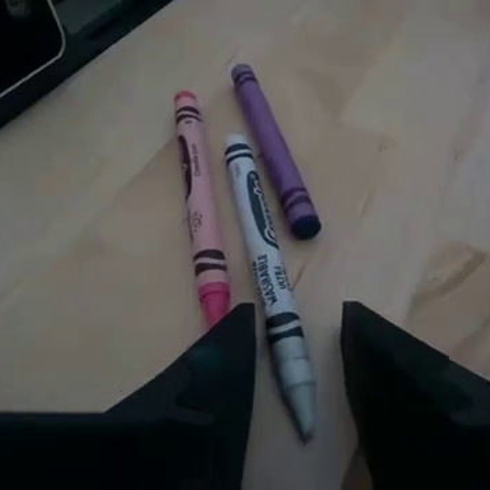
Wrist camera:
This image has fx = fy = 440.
Prompt: How far is the purple crayon seen at x=285, y=176 from the tool's pointing line, up or down, in the wrist camera image?
Response: Looking through the wrist camera, the vertical separation between the gripper's forward line and the purple crayon seen at x=285, y=176 is 31 millimetres up.

Prompt: How far left/right, up/down and in/out from the fingertips is the pink crayon seen at x=208, y=257?
Response: My fingers reach the pink crayon seen at x=208, y=257 once I move 22 millimetres to the left, 15 millimetres up and 5 millimetres forward.

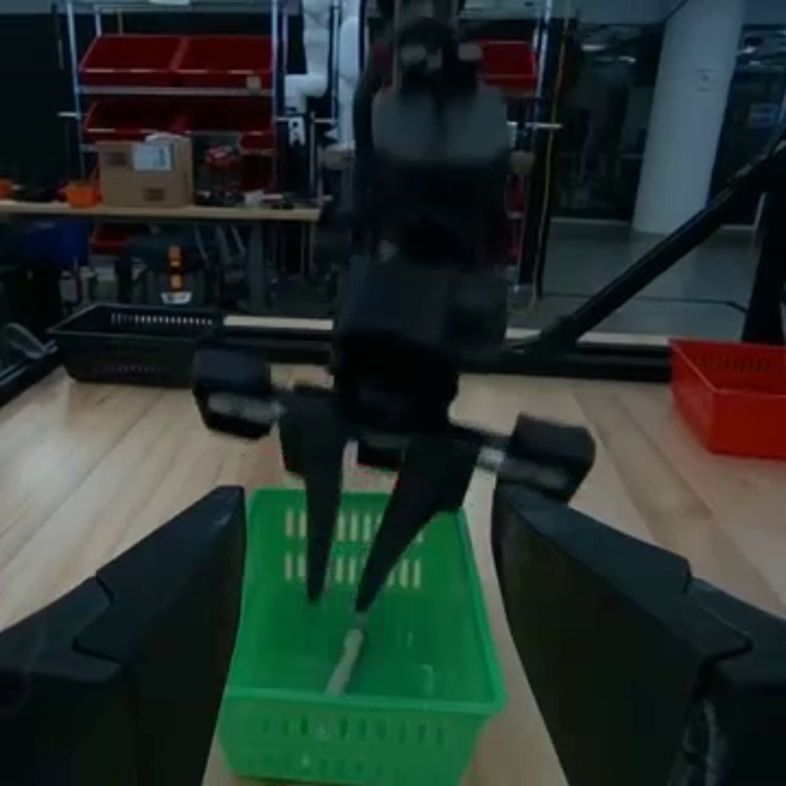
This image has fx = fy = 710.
Prompt: How far is the green tray seen at x=389, y=732 from the tool's pointing line, up or down, in the wrist camera image?
Response: Looking through the wrist camera, the vertical separation between the gripper's forward line and the green tray seen at x=389, y=732 is 139 millimetres down.

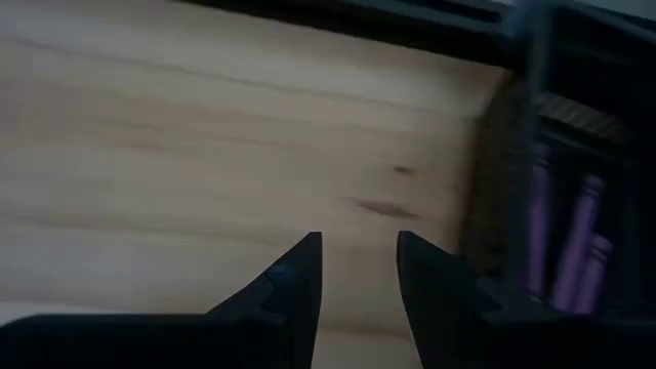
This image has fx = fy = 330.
Prompt: How far is the purple crayon seen at x=575, y=251 from the tool's pointing line, up or down, in the wrist camera image?
Response: Looking through the wrist camera, the vertical separation between the gripper's forward line and the purple crayon seen at x=575, y=251 is 26 millimetres down.

